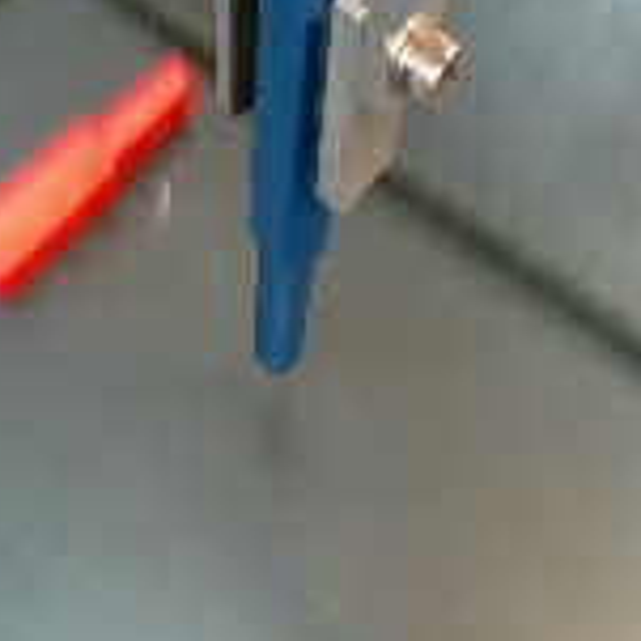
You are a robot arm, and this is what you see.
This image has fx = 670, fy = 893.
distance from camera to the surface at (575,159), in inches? 9.3 in.
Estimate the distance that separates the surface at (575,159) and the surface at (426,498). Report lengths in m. My estimate is 0.104 m.
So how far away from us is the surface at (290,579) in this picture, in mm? I'd estimate 194 mm.
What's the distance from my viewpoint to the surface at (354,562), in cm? About 19.8 cm.
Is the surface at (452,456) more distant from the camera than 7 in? Yes.
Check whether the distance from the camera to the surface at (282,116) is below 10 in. Yes.
